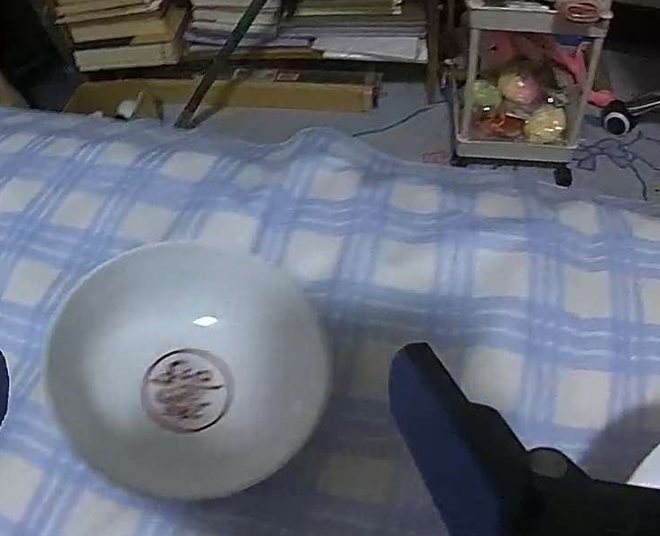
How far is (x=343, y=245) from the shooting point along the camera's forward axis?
11.42 inches

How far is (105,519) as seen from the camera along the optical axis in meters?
0.210

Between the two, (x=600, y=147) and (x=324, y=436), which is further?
(x=600, y=147)

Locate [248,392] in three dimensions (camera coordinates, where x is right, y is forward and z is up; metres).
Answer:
(-0.035, 0.249, -0.057)

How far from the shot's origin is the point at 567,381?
242 millimetres

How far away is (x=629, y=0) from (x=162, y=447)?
1229 millimetres

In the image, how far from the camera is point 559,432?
22.9 centimetres

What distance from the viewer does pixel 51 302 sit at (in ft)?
0.887

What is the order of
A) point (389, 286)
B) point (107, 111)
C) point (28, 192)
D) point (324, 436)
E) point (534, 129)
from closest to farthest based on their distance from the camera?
point (324, 436)
point (389, 286)
point (28, 192)
point (534, 129)
point (107, 111)

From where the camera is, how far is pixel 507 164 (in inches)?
33.58

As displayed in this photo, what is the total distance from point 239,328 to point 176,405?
4.6 cm

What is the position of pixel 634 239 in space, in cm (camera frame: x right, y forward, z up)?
(17.7, 28.7, 1.0)

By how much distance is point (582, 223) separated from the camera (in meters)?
0.295

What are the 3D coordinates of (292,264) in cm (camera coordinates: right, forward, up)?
(-1.9, 28.6, 0.2)

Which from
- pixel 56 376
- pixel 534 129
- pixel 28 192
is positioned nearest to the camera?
pixel 56 376

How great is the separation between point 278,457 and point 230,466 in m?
0.024

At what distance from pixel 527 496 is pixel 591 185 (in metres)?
0.874

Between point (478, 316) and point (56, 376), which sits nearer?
point (56, 376)

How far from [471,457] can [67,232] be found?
28.2 centimetres

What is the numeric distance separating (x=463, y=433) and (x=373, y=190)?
241 mm

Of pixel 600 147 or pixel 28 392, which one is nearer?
pixel 28 392

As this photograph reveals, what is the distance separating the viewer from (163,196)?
314 millimetres

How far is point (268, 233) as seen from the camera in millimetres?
297
